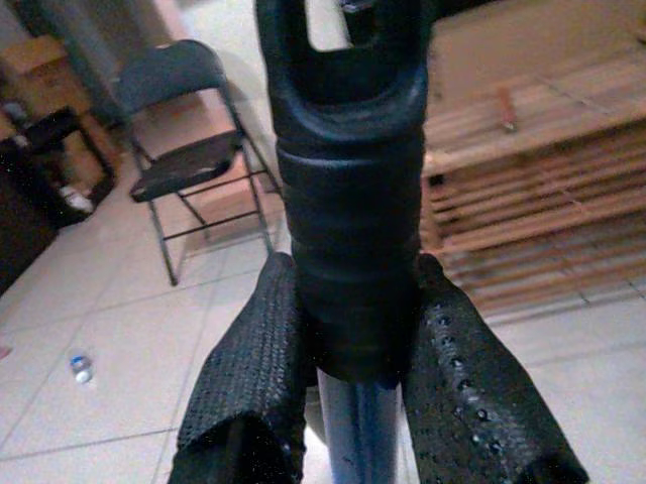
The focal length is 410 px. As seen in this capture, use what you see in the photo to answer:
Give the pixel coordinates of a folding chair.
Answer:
(187, 167)

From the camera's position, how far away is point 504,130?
660 mm

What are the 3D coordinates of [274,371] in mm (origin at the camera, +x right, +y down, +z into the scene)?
(-7, 20, 60)

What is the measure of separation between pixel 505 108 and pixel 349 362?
2.301 ft

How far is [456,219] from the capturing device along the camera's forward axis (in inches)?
34.09

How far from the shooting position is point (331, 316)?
0.07m

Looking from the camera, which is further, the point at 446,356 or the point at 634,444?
the point at 634,444

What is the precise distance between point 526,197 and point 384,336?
868mm

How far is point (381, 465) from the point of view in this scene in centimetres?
10.5

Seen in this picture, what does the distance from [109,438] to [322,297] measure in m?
1.17

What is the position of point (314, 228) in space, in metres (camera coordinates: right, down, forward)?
(-0.001, -0.001, 0.064)

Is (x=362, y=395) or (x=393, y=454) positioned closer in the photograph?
(x=362, y=395)

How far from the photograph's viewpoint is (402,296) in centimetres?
7.1

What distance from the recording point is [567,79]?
0.75 meters

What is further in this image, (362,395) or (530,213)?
(530,213)

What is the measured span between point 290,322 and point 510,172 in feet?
2.99

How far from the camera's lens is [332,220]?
0.203 feet

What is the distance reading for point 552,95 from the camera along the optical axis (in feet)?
2.34
